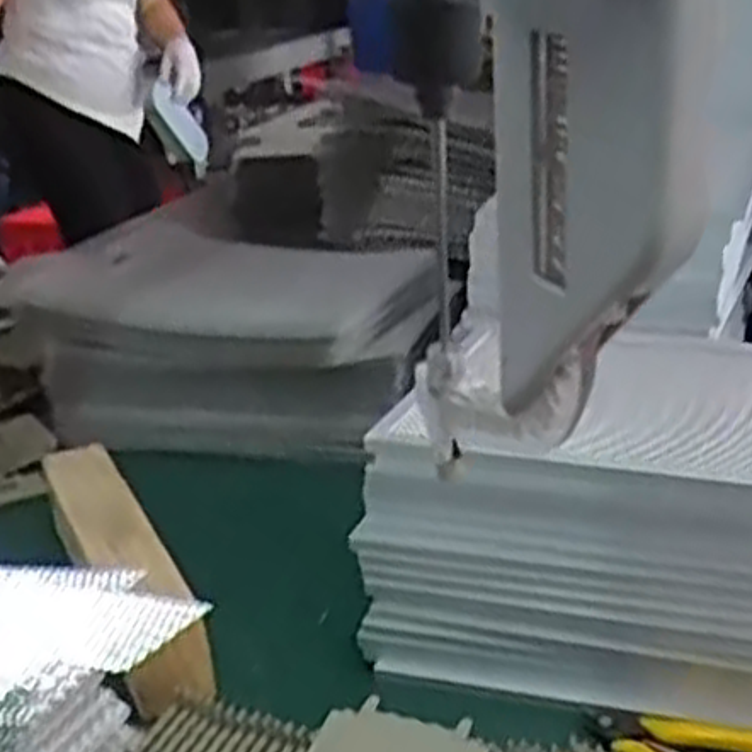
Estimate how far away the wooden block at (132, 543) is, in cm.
80.5
